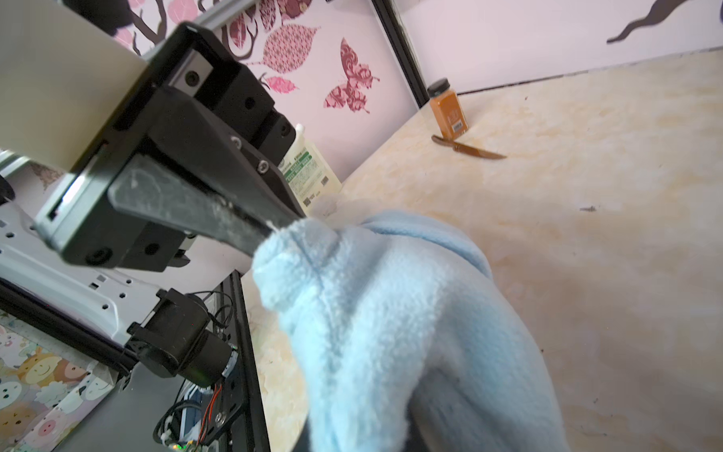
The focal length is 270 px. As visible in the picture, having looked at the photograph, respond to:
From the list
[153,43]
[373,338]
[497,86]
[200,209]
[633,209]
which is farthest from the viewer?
[497,86]

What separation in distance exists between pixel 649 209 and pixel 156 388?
77.0 cm

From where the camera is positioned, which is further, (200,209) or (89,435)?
(89,435)

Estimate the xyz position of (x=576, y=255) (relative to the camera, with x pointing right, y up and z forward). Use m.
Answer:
(0.210, -0.026, 0.268)

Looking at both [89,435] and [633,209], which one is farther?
[89,435]

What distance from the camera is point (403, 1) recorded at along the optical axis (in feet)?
2.267

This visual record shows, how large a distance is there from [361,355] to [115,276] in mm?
416

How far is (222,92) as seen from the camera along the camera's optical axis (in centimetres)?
12.4

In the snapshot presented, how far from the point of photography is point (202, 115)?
97mm

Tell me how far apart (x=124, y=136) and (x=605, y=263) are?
1.148ft

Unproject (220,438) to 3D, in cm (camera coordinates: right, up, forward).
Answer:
(-17.8, -25.0, 35.1)

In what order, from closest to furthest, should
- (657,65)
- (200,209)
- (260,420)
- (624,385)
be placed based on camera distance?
1. (200,209)
2. (624,385)
3. (260,420)
4. (657,65)

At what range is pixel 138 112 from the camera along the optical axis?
4.18 inches

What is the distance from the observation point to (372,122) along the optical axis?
79.6 centimetres

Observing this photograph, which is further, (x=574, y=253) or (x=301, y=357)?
(x=574, y=253)

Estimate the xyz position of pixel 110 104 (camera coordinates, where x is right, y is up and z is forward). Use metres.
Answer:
(-0.097, 0.044, 0.100)

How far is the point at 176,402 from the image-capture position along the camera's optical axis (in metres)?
0.439

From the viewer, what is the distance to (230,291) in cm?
62.9

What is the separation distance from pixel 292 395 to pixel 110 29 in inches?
14.10

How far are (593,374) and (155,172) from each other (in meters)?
0.291

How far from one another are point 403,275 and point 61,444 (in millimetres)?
896

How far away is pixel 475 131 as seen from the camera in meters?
0.530

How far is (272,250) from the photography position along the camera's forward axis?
82mm
